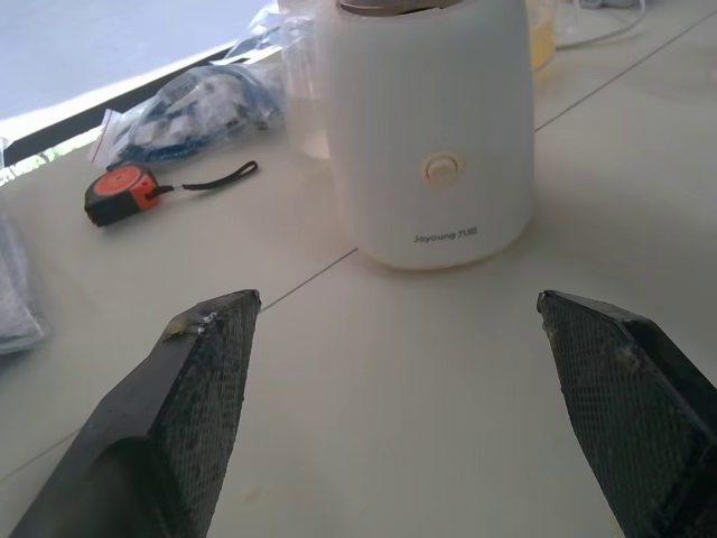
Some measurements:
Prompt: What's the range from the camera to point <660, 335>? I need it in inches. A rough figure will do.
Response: 3 inches

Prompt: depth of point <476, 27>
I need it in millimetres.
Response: 200 millimetres

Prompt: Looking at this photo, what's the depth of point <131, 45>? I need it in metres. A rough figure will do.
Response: 0.73 metres

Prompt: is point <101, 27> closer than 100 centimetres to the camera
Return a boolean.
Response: true

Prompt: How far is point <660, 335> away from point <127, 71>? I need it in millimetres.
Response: 881 millimetres

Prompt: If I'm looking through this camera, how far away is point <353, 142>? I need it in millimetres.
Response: 245 millimetres

